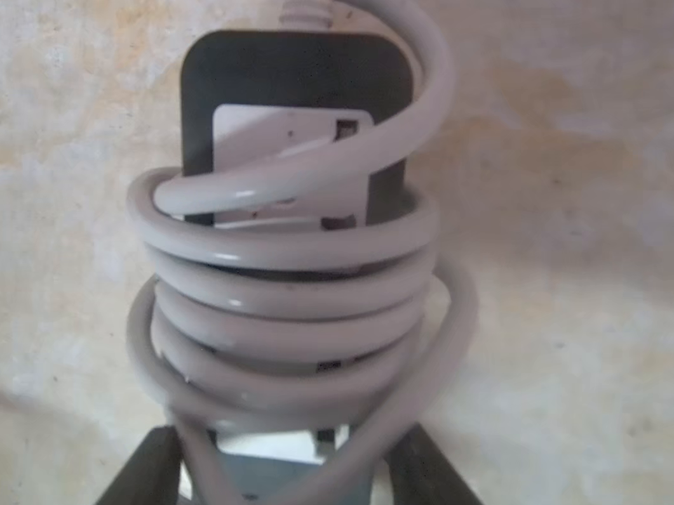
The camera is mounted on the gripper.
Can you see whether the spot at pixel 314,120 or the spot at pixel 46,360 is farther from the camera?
the spot at pixel 46,360

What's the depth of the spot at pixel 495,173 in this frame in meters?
0.145 m

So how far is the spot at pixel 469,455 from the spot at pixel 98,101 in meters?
0.188 m

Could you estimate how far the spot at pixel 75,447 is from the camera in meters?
0.184 m

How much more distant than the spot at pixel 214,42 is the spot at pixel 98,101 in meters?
0.084 m

